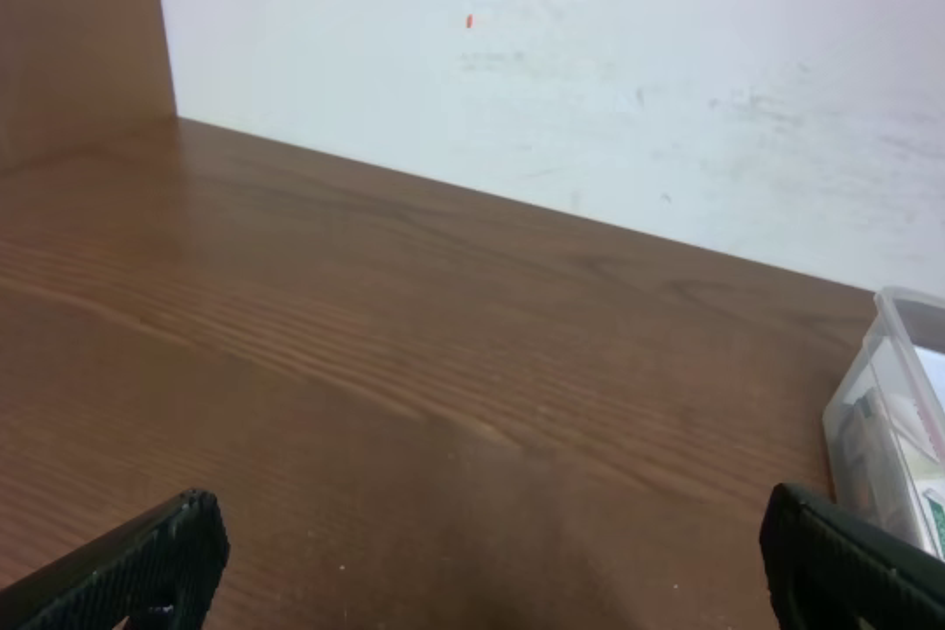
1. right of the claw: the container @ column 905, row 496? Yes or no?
Yes
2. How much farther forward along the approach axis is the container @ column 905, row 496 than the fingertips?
Looks like 13.2 cm.
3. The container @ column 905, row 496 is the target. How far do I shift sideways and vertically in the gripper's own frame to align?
It's 20.3 cm to the right and 12.2 cm down.
